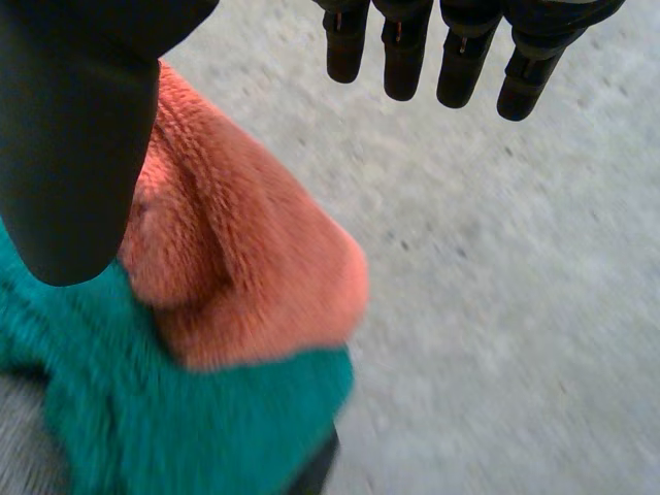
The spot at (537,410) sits 53.7 centimeters from the camera.
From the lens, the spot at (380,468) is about 55.3 centimeters away.
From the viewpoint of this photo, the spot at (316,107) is 52.9 centimeters away.
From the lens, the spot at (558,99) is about 51.4 centimeters away.
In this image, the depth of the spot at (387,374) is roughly 54.5 centimeters.
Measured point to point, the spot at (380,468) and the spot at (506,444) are 17.4 centimeters apart.
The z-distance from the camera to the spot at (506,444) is 54.1 centimeters.
